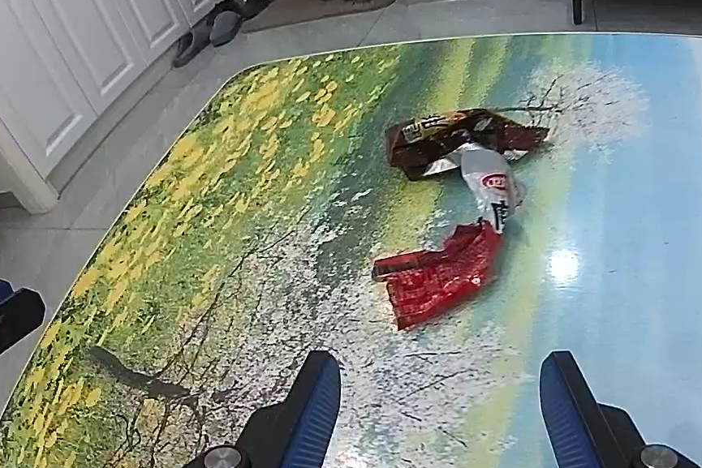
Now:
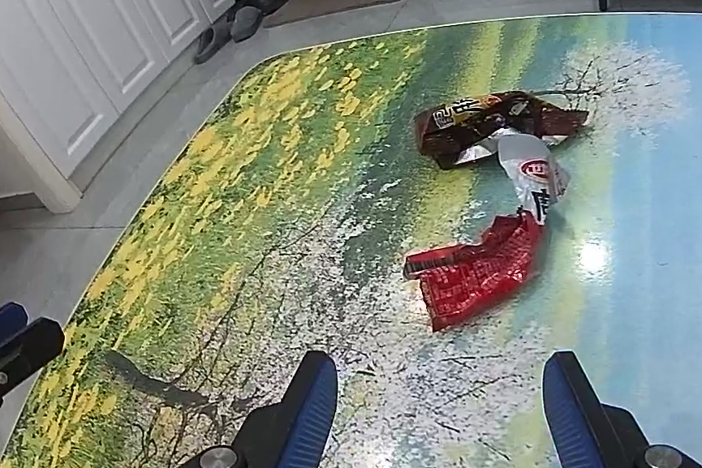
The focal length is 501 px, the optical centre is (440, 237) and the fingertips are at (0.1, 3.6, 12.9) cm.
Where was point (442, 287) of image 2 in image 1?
[407, 289]
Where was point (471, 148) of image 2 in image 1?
[438, 161]
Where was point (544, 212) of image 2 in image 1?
[502, 221]
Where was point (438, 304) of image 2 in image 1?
[403, 305]
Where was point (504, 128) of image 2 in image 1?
[469, 143]
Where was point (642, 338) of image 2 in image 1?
[590, 339]
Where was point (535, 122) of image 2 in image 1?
[497, 137]
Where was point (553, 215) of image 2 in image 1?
[511, 225]
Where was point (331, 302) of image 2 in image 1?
[305, 302]
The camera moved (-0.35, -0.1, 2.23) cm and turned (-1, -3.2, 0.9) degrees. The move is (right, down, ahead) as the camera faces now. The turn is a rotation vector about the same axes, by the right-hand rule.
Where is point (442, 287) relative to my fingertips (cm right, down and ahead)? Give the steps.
Same point in image 1: (407, 289)
Lens distortion: small
Without the rotation = (407, 289) rotated by (1, 3.2, -0.9) degrees = (436, 280)
Disparity in y = 280 - 287 = -7 px, too small to triangulate
Depth by eye ≈ 23.1 cm
Right of the camera = (x - centre x) · depth / focal length = (442 - 440) · 23.1 / 501 = 0.1 cm
Down from the camera = (y - centre y) · depth / focal length = (287 - 237) · 23.1 / 501 = 2.3 cm
From the fingertips = (right, down, depth) - fingertips = (0.1, 2.3, 23.1) - (0.1, 3.6, 12.9) = (0.0, -1.3, 10.2) cm
Between the fingers? no
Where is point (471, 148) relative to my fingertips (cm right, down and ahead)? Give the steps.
Same point in image 1: (438, 161)
Lens distortion: small
Without the rotation = (438, 161) rotated by (1, 3.2, -0.9) degrees = (465, 152)
Disparity in x = 465 - 471 = -6 px, too small to triangulate
Depth by eye ≈ 30.7 cm
Right of the camera = (x - centre x) · depth / focal length = (471 - 440) · 30.7 / 501 = 1.9 cm
Down from the camera = (y - centre y) · depth / focal length = (148 - 237) · 30.7 / 501 = -5.5 cm
From the fingertips = (right, down, depth) - fingertips = (1.9, -5.5, 30.7) - (0.1, 3.6, 12.9) = (1.8, -9.1, 17.8) cm
Between the fingers? no
